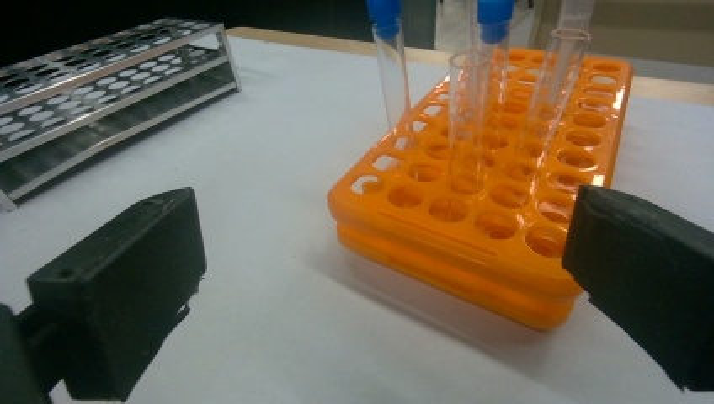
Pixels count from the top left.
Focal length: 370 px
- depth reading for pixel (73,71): 30 centimeters
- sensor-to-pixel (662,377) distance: 15 centimeters
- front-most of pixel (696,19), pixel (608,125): Pixel (608,125)
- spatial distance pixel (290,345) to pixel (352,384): 4 centimeters
